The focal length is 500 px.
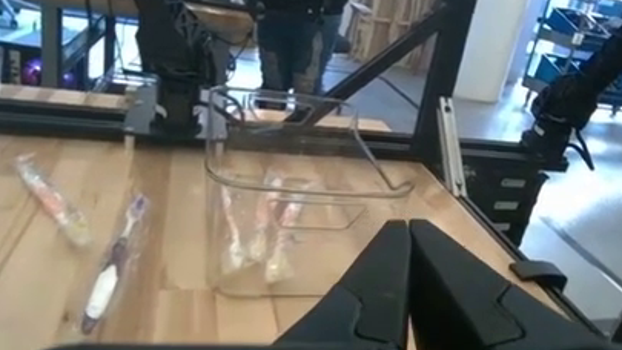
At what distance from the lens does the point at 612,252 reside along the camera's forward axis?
2.372 meters

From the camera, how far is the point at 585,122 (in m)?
0.774

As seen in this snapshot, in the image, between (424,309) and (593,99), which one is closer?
(424,309)

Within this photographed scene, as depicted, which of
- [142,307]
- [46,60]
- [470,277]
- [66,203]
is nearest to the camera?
[470,277]

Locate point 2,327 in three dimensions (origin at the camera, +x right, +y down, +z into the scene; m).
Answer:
(-0.202, 0.100, 0.358)

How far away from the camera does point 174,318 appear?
386mm

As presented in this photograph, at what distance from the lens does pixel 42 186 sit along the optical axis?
0.522 meters

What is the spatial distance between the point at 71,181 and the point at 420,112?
0.461 m

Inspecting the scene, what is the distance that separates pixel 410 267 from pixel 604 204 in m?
3.385

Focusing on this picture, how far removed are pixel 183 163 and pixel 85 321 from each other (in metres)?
0.287

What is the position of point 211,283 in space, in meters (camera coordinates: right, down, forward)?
(-0.081, 0.089, 0.428)

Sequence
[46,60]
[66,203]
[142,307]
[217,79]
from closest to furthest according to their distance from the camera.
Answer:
1. [142,307]
2. [66,203]
3. [217,79]
4. [46,60]

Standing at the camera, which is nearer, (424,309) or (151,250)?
(424,309)

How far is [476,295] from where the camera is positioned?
0.069 meters

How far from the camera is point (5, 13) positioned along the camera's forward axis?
11.760ft

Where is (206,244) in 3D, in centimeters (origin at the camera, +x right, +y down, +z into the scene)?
(-9.5, 6.4, 47.9)

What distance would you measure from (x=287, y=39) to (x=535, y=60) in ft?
10.064

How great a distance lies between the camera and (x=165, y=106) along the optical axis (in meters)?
0.660

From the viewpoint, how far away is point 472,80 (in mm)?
4268

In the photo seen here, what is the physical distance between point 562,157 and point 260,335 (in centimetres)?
64.9

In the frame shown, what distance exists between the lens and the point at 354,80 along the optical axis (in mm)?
680

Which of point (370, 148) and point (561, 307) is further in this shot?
point (370, 148)

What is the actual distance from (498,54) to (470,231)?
405.7cm
